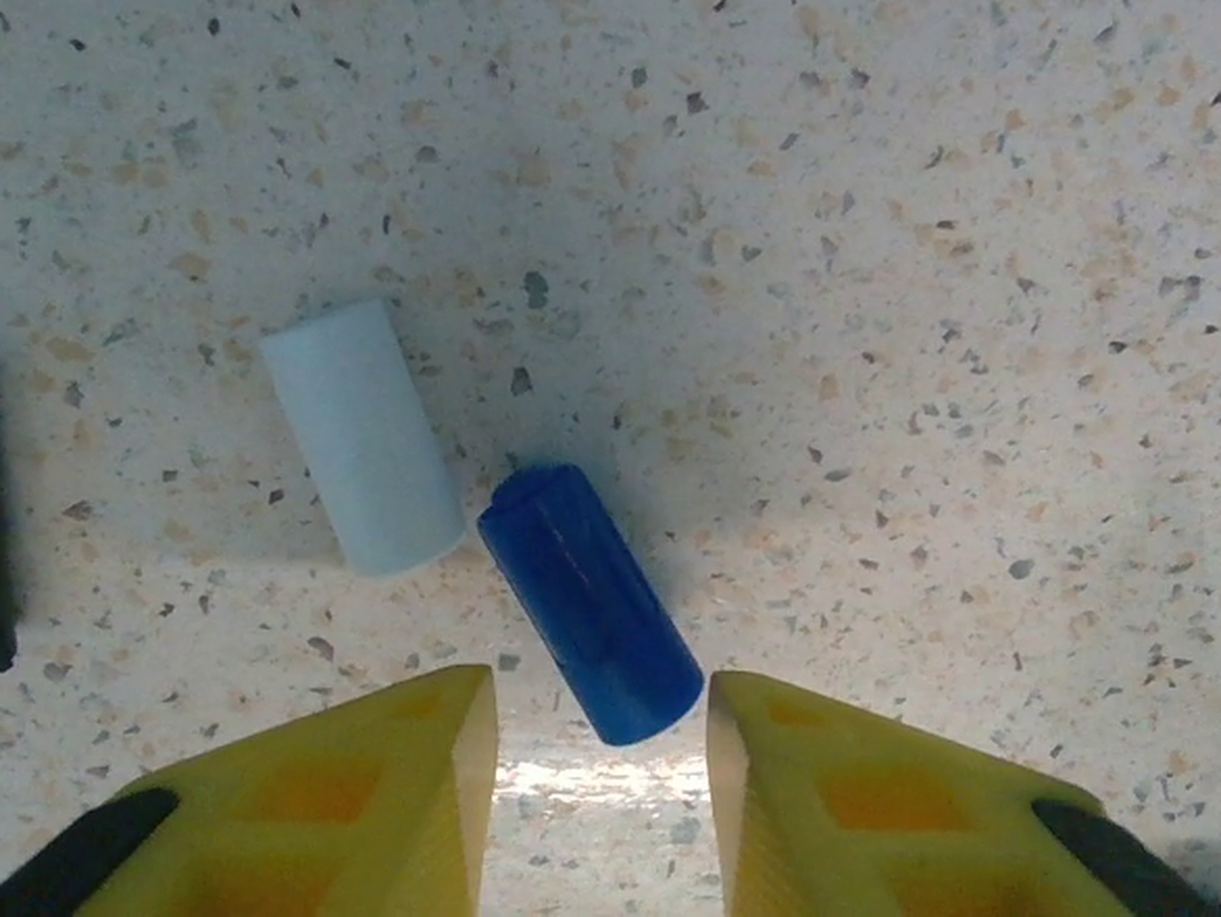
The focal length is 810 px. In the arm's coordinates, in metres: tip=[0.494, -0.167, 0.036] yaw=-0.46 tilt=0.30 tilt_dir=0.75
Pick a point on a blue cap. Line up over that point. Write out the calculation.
Blue cap: at (590, 601)
Going straight down, the gripper lands at: (594, 678)
Gap right in the picture ≈ 0.000 m
Gap up in the picture ≈ 0.010 m
Picture right, in the arm's axes = (cos(yaw), sin(yaw)) = (cos(-0.46), sin(-0.46)) = (0.896, -0.444)
Picture up, in the arm's axes = (-sin(yaw), cos(yaw)) = (0.444, 0.896)
Move = gap right * picture right + gap up * picture up = 0.000 * (0.896, -0.444) + 0.010 * (0.444, 0.896) = (0.004, 0.009) m
Goal = tip + move = (0.494, -0.167) + (0.004, 0.009) = (0.498, -0.158) m
Length of the move = sqrt(0.004^2 + 0.009^2) = 0.010 m
Lined up before the move (within 0.02 m)? 0.010 < 0.02, so yes
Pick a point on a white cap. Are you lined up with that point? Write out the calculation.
White cap: at (361, 434)
Going straight down, the gripper lands at: (594, 678)
Gap right in the picture ≈ -0.027 m
Gap up in the picture ≈ 0.031 m
Picture right, in the arm's axes = (cos(yaw), sin(yaw)) = (cos(-0.46), sin(-0.46)) = (0.896, -0.444)
Picture up, in the arm's axes = (-sin(yaw), cos(yaw)) = (0.444, 0.896)
Move = gap right * picture right + gap up * picture up = -0.027 * (0.896, -0.444) + 0.031 * (0.444, 0.896) = (-0.010, 0.040) m
Goal = tip + move = (0.494, -0.167) + (-0.010, 0.040) = (0.484, -0.127) m
Length of the move = sqrt((-0.010)^2 + 0.040^2) = 0.041 m
Lined up (within 0.02 m)? 0.041 >= 0.02, so no
